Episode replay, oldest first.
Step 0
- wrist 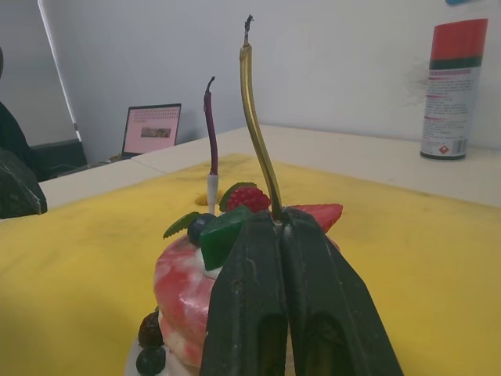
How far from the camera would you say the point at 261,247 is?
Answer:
Around 7.2 centimeters.
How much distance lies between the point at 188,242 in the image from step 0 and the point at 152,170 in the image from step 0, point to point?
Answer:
Around 42.1 centimeters.
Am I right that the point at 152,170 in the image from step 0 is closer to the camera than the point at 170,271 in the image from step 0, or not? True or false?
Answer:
False.
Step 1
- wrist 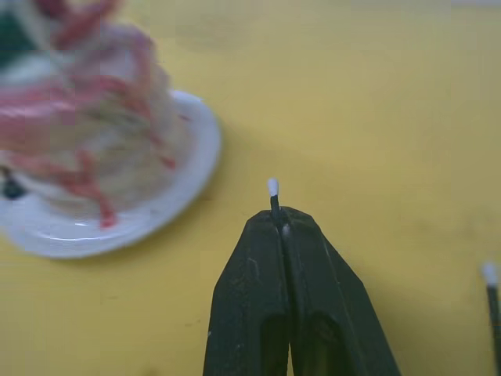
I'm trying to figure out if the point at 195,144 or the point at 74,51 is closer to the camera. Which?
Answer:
The point at 74,51.
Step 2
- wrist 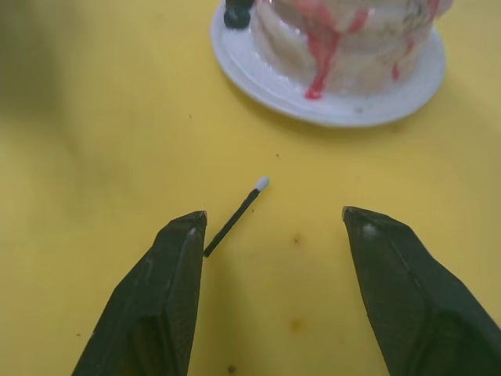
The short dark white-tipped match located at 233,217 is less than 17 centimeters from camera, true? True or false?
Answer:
True.
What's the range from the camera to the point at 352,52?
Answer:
Around 12.0 centimeters.
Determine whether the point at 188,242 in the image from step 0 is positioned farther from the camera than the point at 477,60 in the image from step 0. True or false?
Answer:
False.
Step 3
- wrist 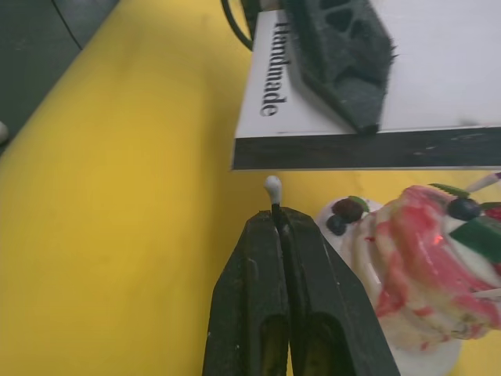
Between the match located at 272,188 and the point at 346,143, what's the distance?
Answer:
Around 3.2 centimeters.
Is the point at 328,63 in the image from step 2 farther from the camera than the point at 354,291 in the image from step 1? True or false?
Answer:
True.
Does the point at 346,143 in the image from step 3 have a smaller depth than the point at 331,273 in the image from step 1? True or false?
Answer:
False.
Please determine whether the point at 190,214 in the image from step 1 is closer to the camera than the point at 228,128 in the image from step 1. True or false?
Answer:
True.
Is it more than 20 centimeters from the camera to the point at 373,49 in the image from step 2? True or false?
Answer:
False.
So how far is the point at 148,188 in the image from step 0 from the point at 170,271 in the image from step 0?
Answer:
Around 31.9 centimeters.
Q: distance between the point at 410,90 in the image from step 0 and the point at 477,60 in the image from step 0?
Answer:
Around 15.1 centimeters.
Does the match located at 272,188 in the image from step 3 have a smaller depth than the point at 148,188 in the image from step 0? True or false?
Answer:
True.
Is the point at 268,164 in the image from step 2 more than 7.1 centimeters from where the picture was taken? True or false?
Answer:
True.
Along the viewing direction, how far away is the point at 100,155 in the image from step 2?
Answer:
Around 13.1 centimeters.
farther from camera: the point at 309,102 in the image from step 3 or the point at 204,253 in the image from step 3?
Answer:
The point at 204,253 in the image from step 3.
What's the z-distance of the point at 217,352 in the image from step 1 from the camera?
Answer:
Around 5.4 centimeters.
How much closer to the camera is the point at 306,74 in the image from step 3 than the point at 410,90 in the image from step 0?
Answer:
46.3 centimeters.
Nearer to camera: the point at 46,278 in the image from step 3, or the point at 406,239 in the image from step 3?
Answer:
The point at 46,278 in the image from step 3.
